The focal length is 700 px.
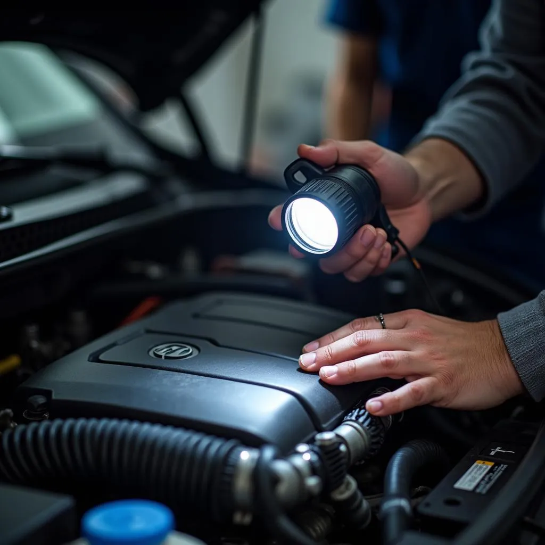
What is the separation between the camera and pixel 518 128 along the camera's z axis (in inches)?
47.1

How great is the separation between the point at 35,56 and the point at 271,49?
9.22 ft

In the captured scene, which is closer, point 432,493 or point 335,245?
point 432,493

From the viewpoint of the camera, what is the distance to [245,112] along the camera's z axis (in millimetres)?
1519

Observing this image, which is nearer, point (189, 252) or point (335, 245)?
point (335, 245)

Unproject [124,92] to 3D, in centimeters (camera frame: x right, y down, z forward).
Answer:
(-39, -47, 183)

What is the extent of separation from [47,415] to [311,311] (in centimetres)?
41

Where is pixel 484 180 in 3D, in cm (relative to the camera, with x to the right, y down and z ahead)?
(35, -15, 115)

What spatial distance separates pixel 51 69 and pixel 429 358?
1.18 metres

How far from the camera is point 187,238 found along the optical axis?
1.37 m

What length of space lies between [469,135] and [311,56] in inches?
124

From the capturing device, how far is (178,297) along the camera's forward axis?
3.83 ft

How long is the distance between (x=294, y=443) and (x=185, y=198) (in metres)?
0.80

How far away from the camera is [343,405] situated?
753 mm

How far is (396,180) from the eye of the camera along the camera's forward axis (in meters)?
1.00

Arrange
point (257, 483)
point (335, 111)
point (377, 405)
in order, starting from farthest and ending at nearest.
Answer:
1. point (335, 111)
2. point (377, 405)
3. point (257, 483)

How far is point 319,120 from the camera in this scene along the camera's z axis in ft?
12.9

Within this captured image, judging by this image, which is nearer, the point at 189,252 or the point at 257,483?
the point at 257,483

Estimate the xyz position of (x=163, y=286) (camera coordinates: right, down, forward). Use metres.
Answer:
(-0.18, 0.02, 1.16)

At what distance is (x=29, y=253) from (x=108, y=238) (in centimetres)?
17

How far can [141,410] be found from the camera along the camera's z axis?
0.68m

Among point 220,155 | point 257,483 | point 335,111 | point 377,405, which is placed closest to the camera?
point 257,483

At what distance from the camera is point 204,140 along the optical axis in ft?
5.10
